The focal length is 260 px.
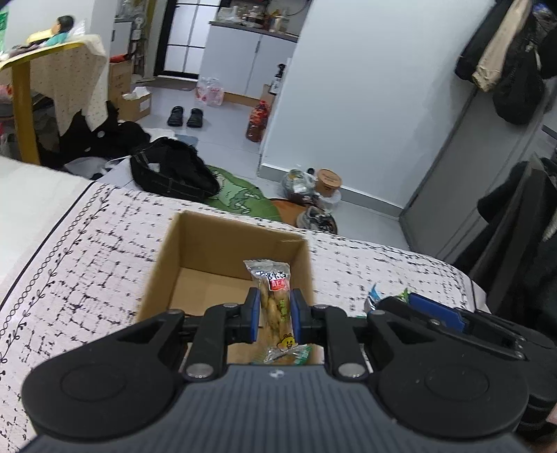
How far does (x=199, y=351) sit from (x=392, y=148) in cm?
142.9

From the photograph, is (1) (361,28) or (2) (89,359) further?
(1) (361,28)

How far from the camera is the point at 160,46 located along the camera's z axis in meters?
2.133

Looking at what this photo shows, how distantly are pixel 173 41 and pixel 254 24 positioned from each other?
105.4cm

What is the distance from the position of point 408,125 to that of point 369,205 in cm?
53.1

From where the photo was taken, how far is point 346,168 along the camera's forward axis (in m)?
1.361

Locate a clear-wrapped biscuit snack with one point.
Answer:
[273,296]

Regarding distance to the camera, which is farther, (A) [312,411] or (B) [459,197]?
(B) [459,197]

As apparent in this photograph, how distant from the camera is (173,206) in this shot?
1.349 feet

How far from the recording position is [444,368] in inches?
2.04

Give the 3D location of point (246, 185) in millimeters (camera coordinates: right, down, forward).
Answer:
(-153, -240, 1302)

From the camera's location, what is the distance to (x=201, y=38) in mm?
2124

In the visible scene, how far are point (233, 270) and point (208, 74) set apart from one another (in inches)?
92.35

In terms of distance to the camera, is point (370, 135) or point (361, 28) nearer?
point (361, 28)

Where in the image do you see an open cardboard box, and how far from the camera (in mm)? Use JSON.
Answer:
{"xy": [195, 244], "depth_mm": 307}

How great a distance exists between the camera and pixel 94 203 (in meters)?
0.365

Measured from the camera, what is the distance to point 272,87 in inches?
55.29

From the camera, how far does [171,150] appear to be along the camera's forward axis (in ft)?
3.168

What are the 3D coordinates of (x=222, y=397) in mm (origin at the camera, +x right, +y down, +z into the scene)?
(-12, 37, 50)
